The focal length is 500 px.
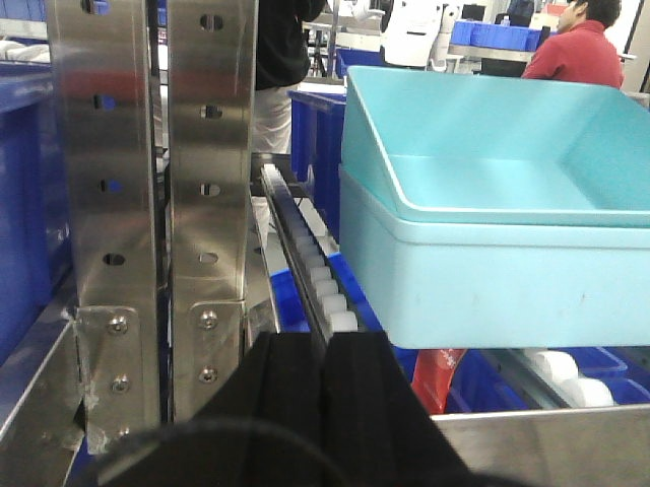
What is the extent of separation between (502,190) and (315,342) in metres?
0.299

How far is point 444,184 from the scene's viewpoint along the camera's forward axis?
54.6 cm

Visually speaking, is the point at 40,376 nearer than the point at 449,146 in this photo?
Yes

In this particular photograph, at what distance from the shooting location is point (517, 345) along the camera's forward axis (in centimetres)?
39.2

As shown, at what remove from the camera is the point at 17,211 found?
295mm

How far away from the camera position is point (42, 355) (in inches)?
11.96

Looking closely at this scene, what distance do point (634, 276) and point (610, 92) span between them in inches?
10.35

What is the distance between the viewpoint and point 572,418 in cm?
31.6

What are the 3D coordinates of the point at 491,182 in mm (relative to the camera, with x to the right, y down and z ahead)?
(196, -43, 560)

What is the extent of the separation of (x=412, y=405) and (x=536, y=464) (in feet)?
0.909

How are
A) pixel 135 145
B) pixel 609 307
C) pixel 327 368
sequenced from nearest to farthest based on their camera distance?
pixel 327 368, pixel 135 145, pixel 609 307

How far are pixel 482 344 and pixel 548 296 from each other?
0.060m

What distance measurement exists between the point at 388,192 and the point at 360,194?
45 mm

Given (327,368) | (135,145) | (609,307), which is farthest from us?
(609,307)

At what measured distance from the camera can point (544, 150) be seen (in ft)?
1.956

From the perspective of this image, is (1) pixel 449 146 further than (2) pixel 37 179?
Yes

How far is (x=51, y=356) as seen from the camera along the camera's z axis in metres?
0.308

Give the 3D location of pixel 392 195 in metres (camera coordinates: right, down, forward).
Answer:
(0.056, -0.018, 0.356)

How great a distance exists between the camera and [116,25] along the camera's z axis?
26.1 cm

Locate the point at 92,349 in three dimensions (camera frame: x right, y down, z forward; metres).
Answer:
(-0.151, 0.088, 0.348)

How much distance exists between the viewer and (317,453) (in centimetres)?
8.1

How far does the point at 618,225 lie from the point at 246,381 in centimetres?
34.9

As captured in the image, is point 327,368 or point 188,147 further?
point 188,147
